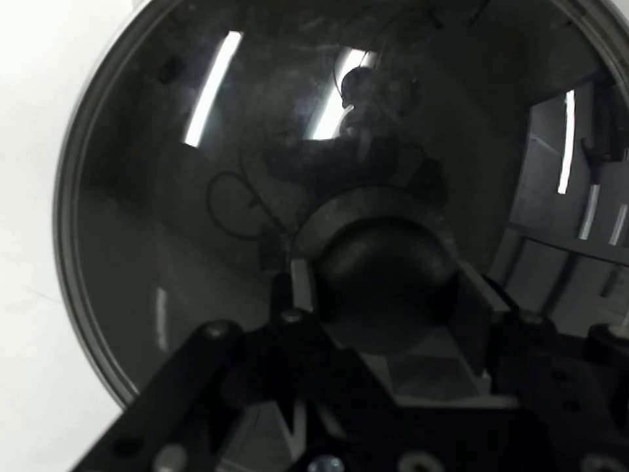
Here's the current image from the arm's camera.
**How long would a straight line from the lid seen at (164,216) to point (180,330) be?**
approximately 2.1 inches

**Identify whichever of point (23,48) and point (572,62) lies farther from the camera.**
point (23,48)

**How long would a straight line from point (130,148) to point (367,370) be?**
approximately 5.7 inches

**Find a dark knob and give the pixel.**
(386,262)

